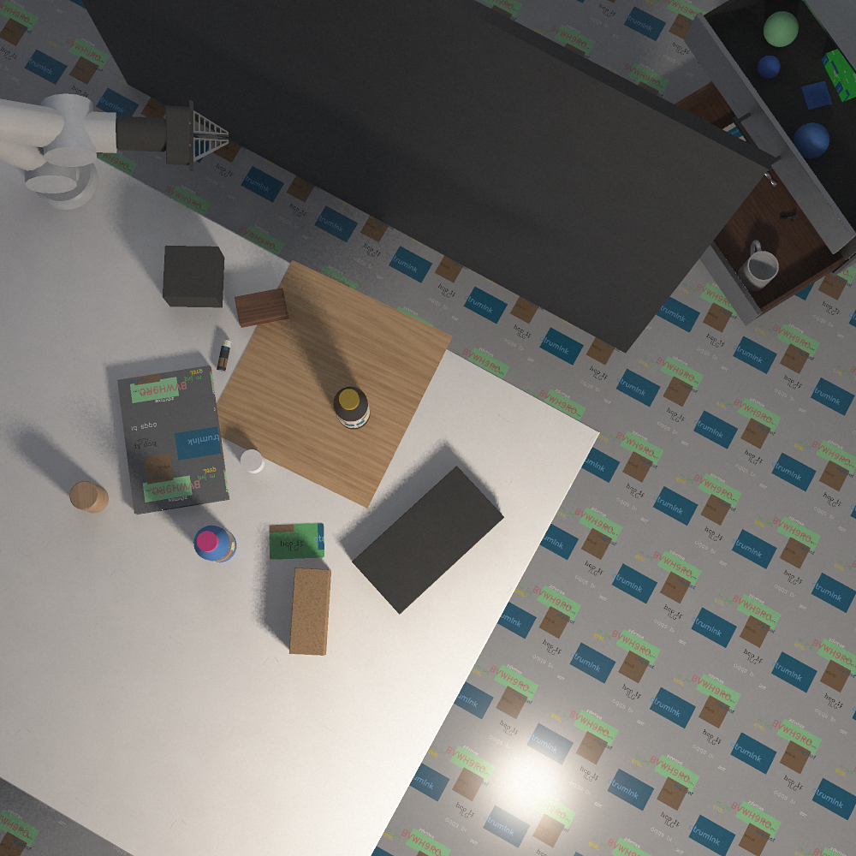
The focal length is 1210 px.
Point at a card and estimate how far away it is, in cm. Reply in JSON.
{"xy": [296, 541], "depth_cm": 190.0}
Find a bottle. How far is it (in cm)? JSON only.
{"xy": [352, 407], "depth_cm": 180.0}
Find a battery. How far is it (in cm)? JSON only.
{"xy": [223, 355], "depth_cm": 193.1}
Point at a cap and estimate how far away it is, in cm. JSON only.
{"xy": [252, 461], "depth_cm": 188.9}
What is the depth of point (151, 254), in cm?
197.1
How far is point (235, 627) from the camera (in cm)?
187.9
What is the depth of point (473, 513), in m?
1.88
